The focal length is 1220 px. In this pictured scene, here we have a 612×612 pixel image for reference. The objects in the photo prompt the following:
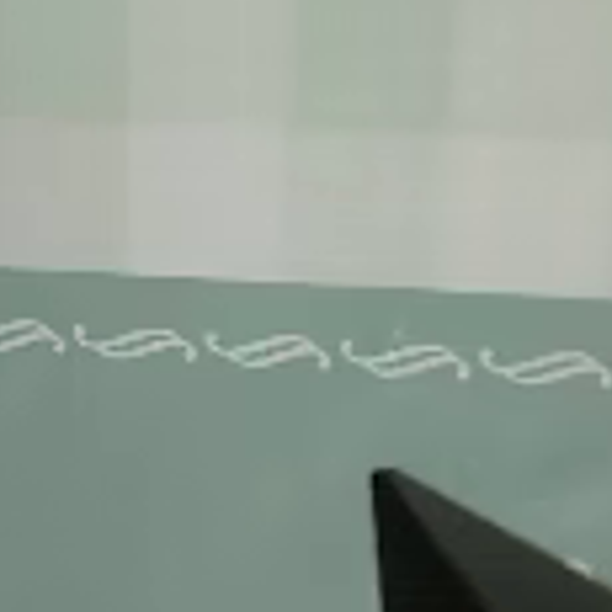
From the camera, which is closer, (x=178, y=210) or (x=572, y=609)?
(x=572, y=609)

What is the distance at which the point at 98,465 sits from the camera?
1.096ft

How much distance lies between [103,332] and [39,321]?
0.018 meters

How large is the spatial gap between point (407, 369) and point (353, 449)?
0.026 meters

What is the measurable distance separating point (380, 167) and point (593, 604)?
0.564 feet

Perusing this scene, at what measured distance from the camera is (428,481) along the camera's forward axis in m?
0.330

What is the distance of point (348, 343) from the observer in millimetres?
320

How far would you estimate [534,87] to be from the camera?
300mm

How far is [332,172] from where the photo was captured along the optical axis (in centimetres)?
30.8

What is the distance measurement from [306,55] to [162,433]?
0.108 meters

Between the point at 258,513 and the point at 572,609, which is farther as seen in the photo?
the point at 258,513

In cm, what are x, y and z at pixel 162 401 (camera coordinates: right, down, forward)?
(-3.9, 2.6, 32.8)

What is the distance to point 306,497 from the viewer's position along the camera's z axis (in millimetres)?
333

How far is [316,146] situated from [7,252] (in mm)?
86

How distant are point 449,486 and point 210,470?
0.208 ft

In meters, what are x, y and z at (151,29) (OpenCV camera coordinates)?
(-0.038, -0.069, 0.299)

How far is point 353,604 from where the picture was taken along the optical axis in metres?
0.342

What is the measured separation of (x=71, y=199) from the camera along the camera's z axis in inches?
12.31

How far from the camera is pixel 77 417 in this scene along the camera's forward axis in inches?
13.00

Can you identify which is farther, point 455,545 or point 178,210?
point 178,210

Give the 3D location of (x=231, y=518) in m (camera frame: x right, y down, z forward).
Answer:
(-0.020, 0.058, 0.336)
